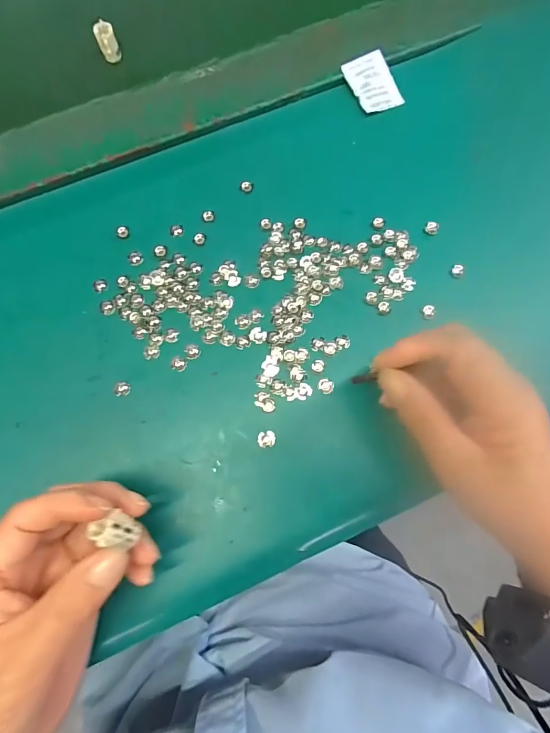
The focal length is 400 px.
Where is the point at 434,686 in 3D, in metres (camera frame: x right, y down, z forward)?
(0.089, 0.178, 0.223)

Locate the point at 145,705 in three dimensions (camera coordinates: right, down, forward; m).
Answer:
(-0.114, 0.300, 0.353)

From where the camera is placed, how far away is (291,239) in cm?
28.7

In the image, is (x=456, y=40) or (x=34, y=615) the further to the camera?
(x=456, y=40)

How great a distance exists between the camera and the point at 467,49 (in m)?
0.32

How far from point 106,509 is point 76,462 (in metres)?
0.08

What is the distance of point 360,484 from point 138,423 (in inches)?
5.80

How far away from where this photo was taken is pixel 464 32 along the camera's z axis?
321 mm

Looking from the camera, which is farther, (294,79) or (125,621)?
(294,79)

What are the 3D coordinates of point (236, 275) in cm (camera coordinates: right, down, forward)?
(-2.7, -6.4, 28.0)

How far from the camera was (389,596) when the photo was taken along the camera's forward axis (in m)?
0.39

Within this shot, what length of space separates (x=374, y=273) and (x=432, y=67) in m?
0.18

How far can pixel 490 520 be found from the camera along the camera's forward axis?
19.3cm

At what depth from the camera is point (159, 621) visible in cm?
23.4

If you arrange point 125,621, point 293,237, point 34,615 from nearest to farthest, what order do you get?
point 34,615 → point 125,621 → point 293,237

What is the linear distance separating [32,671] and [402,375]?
21.2 centimetres

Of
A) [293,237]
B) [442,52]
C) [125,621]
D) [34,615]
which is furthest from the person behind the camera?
[442,52]

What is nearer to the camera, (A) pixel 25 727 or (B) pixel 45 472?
(A) pixel 25 727

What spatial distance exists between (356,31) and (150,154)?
7.48 inches

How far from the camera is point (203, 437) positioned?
25.7 centimetres

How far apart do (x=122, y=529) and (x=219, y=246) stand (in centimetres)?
19.2

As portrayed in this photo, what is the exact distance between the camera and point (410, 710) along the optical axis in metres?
0.20

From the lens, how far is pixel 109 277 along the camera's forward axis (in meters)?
0.28
